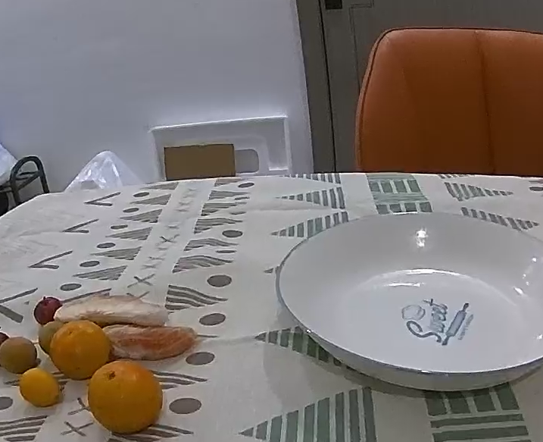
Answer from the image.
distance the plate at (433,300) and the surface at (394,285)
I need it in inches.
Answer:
1.3 inches
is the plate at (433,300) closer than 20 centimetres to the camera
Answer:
No
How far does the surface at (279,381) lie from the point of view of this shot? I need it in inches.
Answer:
12.6 inches
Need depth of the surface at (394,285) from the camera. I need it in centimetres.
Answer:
41.0 centimetres
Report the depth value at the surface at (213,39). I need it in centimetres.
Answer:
177.9 centimetres
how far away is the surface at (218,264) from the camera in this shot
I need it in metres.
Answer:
0.456 metres
